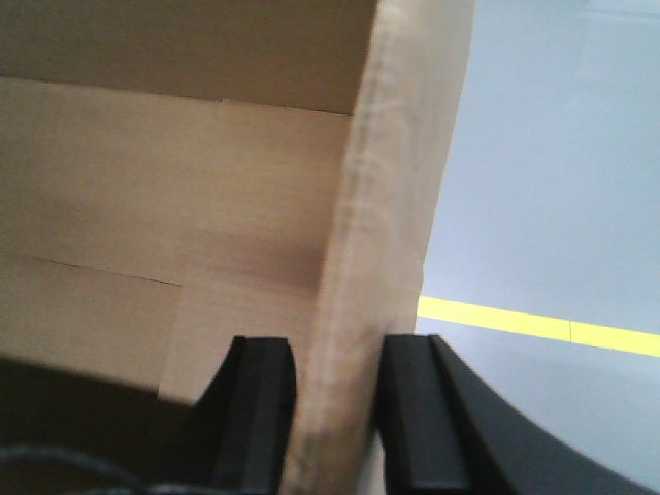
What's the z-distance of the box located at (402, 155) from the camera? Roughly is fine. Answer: 10 cm.
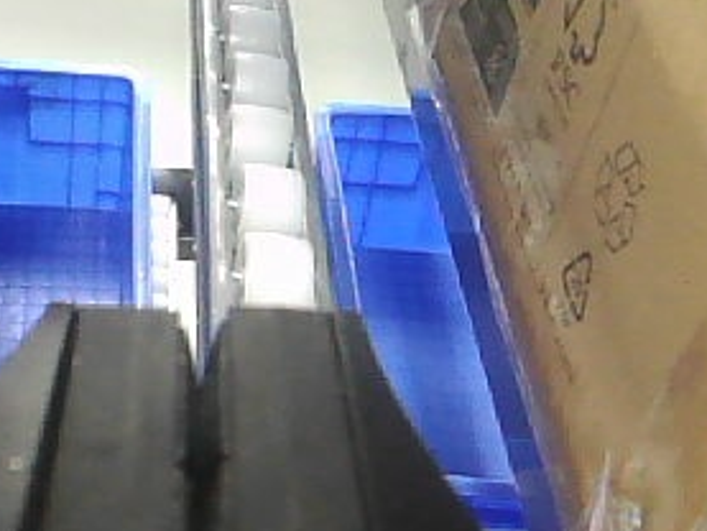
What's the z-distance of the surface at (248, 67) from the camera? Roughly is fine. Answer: 48 cm.
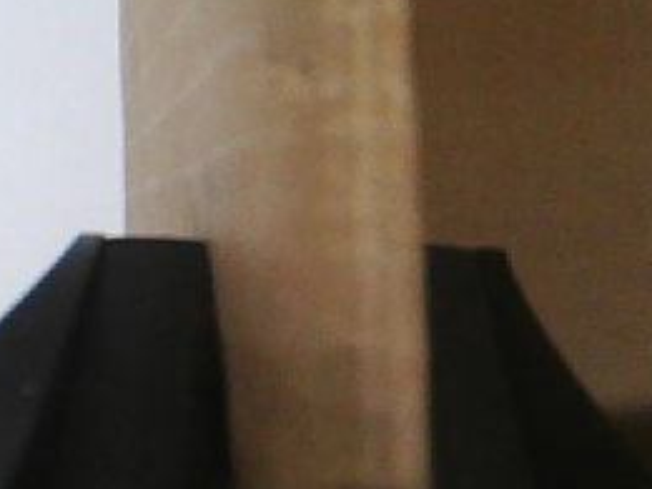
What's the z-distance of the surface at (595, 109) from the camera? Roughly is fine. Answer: 36 cm.
